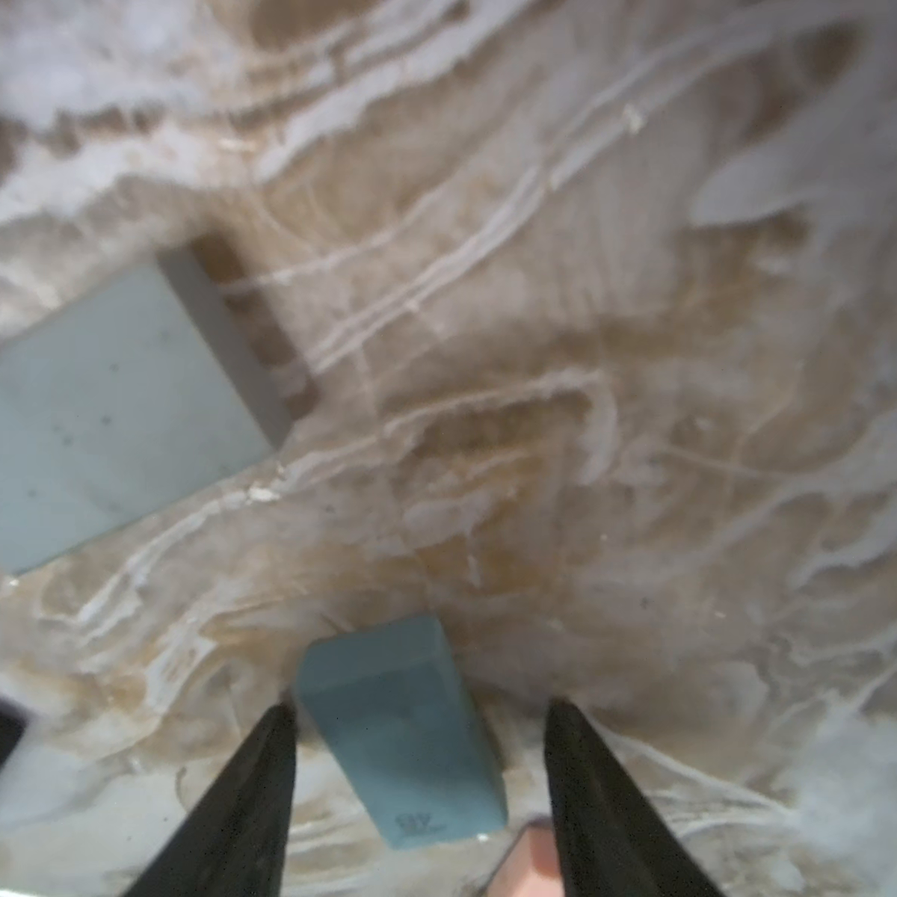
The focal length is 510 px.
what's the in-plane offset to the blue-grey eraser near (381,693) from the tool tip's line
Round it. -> 1 cm left and 2 cm up.
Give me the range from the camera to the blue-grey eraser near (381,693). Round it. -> 8 cm.
